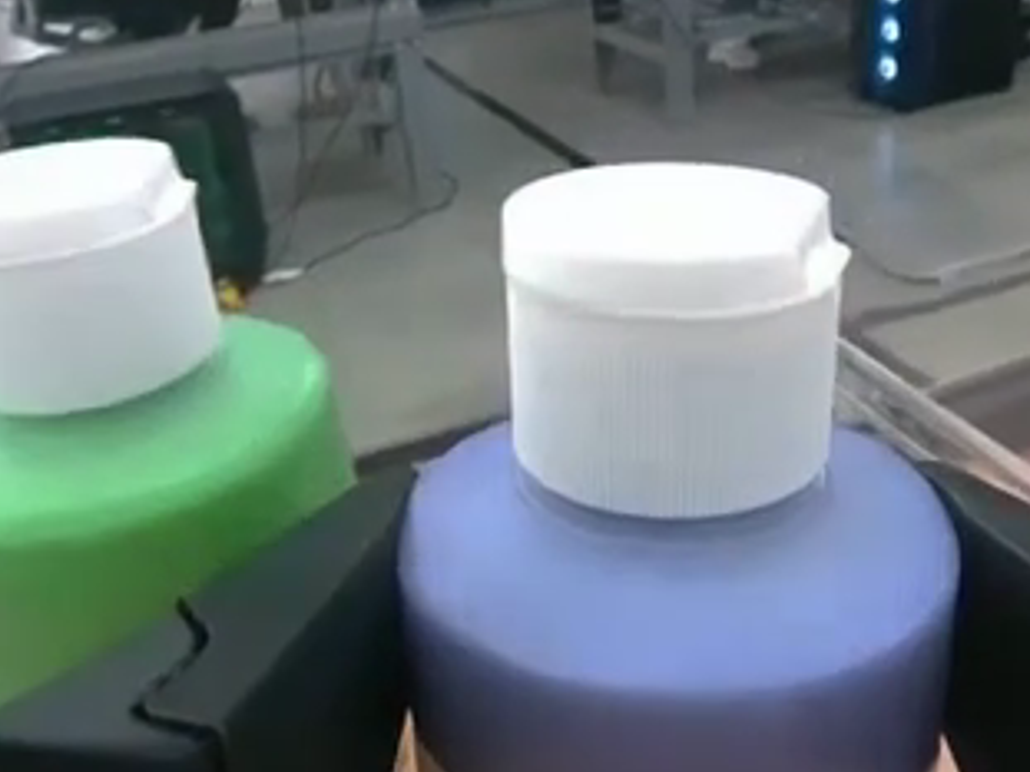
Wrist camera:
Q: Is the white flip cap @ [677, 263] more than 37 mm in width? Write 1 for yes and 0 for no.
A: 0
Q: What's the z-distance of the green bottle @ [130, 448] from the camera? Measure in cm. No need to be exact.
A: Somewhere near 11 cm.
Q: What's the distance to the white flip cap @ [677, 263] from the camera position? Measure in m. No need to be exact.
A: Roughly 0.07 m from the viewpoint.
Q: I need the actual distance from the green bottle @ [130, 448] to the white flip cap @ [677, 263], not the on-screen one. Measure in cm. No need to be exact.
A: Estimated: 7 cm.
